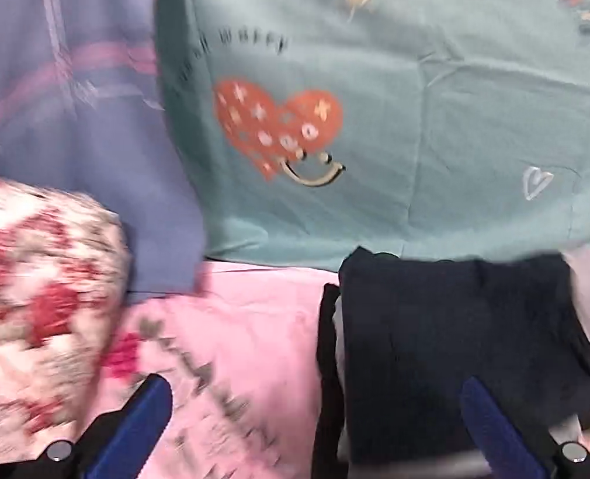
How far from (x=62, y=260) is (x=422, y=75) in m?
0.44

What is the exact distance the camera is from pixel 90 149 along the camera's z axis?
16.09 inches

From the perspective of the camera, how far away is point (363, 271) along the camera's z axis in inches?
11.33

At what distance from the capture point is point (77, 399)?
0.32m

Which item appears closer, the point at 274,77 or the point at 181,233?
the point at 274,77

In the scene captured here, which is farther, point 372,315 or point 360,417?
point 372,315

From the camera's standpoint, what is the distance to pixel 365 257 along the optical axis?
302 millimetres

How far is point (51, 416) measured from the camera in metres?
0.27

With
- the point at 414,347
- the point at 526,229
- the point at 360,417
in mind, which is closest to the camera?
the point at 360,417

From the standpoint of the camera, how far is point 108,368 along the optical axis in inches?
15.09

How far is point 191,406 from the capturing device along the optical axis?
35.3 centimetres

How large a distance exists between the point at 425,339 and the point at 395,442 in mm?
78

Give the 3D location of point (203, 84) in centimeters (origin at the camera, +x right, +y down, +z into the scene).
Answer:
(-11.1, -18.9, 39.8)

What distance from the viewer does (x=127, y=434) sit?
76mm

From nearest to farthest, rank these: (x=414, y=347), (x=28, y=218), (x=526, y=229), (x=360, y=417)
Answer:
(x=360, y=417)
(x=414, y=347)
(x=28, y=218)
(x=526, y=229)

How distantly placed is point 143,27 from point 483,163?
41.5cm

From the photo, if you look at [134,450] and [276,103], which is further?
[276,103]

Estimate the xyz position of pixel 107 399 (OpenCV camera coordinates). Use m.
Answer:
(-0.226, 0.182, 0.351)

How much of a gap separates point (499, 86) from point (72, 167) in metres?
0.56

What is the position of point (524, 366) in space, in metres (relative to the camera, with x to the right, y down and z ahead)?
(0.166, 0.089, 0.209)

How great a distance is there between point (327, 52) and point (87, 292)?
1.218 feet

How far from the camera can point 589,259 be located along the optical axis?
8.75 inches

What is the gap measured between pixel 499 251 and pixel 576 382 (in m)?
0.29
